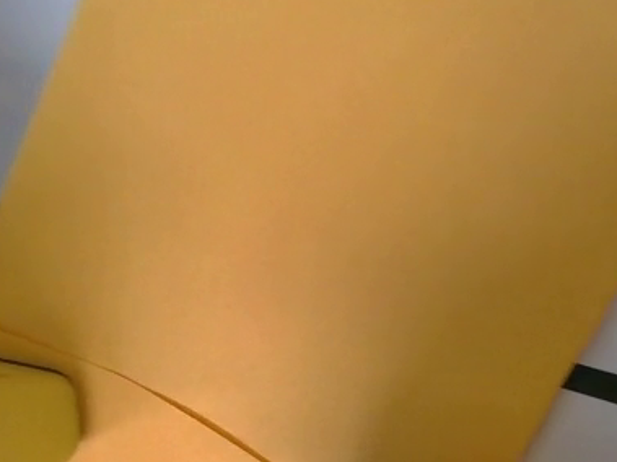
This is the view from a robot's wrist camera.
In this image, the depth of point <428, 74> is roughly 92 millimetres.
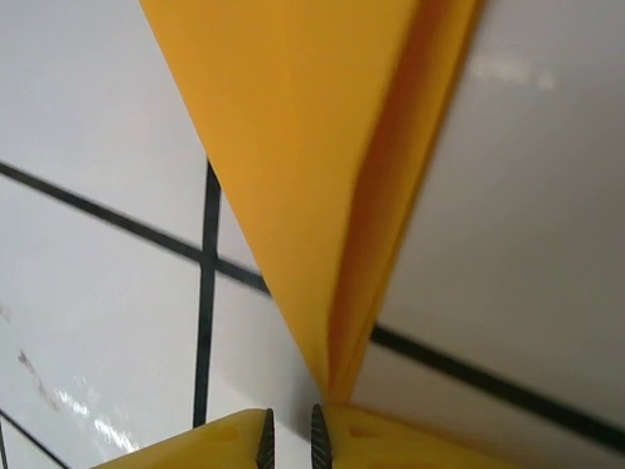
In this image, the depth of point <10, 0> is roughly 107 millimetres.
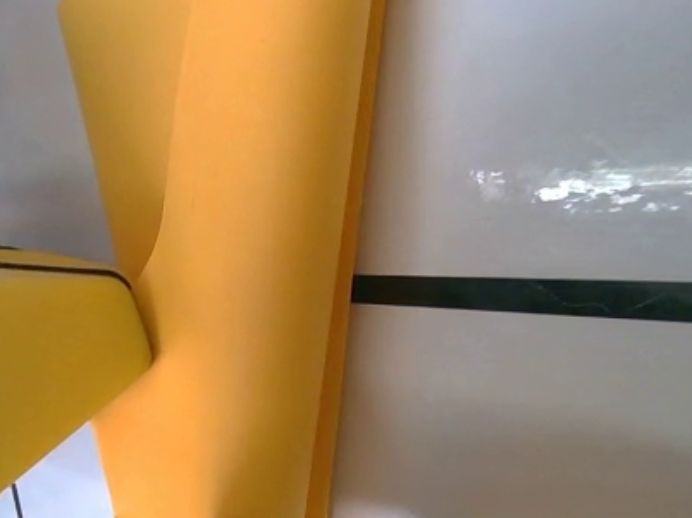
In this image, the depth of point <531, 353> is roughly 79 millimetres.
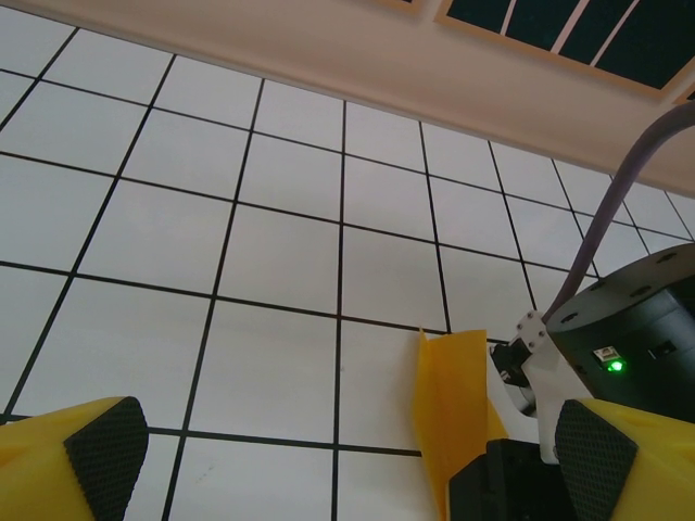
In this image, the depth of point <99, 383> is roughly 271 millimetres.
